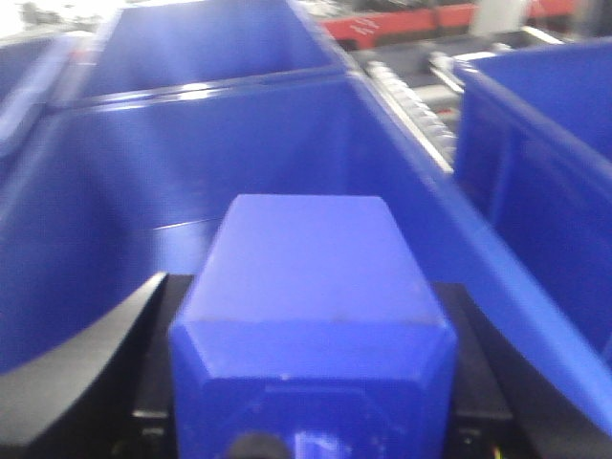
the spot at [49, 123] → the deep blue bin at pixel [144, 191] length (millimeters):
125
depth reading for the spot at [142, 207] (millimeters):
577
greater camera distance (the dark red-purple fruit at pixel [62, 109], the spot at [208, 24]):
not in view
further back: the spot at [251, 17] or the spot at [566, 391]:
spot at [251, 17]
